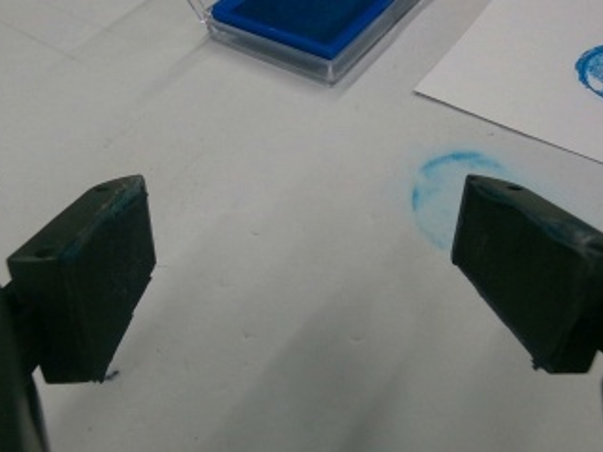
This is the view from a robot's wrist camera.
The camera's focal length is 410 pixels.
depth of the white sheet @ (543,85)
Answer: In camera coordinates, the white sheet @ (543,85) has a depth of 18.6cm.
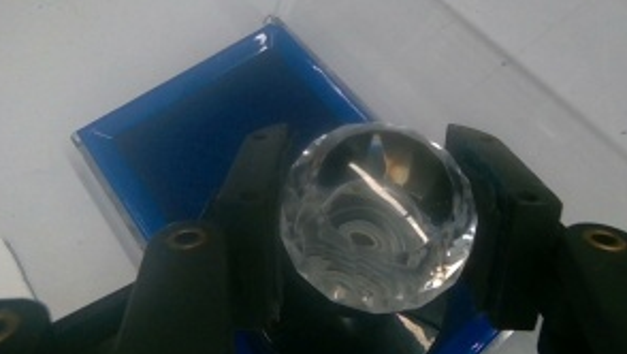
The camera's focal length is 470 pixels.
depth of pixel (286,235)
Answer: In camera coordinates, pixel (286,235) has a depth of 8.4cm.
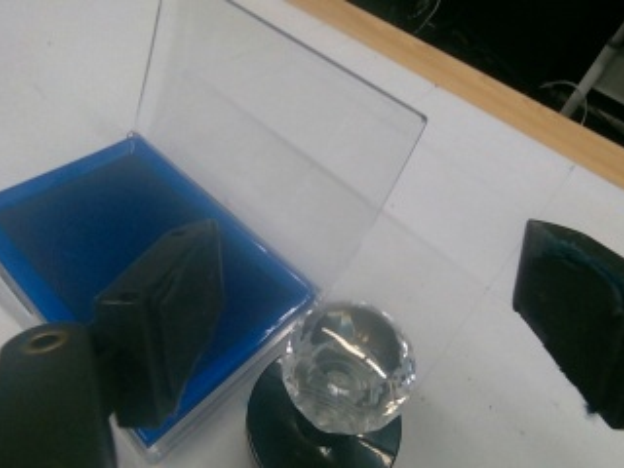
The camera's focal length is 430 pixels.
depth of the stamp @ (342,375)
Answer: In camera coordinates, the stamp @ (342,375) has a depth of 10.2cm.
